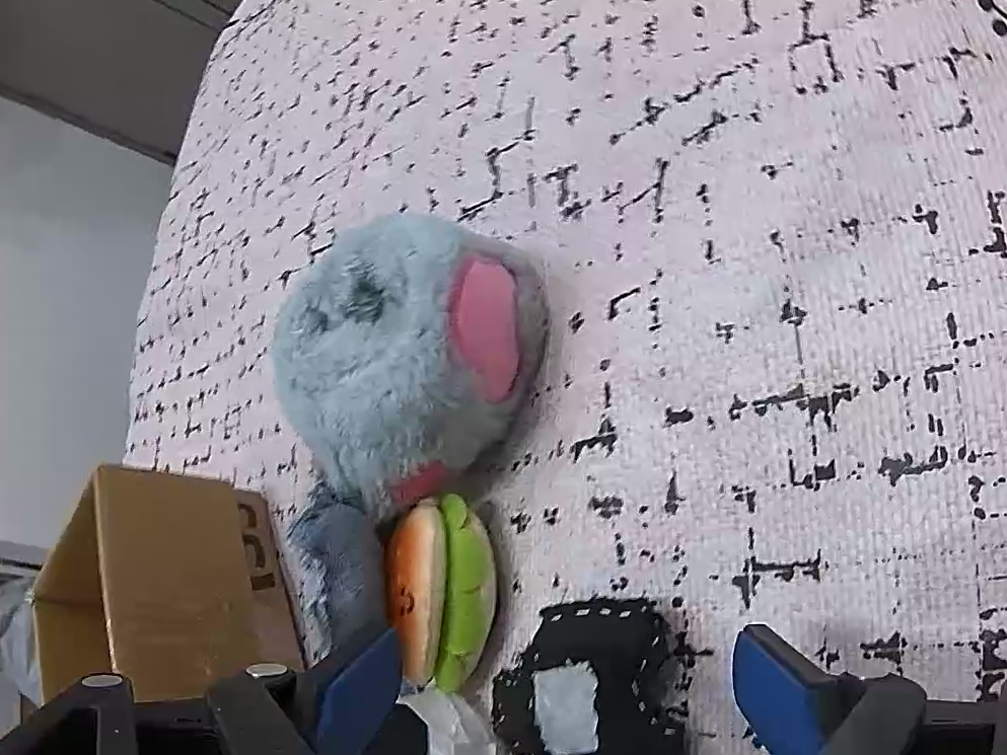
### Test: the fluffy blue plush seen at column 392, row 412 width greater than 190 millimetres? Yes or no?
no

### The box seen at column 162, row 582 or the fluffy blue plush seen at column 392, row 412: which one is nearer the camera? Reply in plain English.
It looks like the fluffy blue plush is nearer.

### What's the as-the-crow-flies distance from the fluffy blue plush seen at column 392, row 412 to the box seen at column 162, row 582, in millimeters? Reply in plain English.
155 millimetres or so.

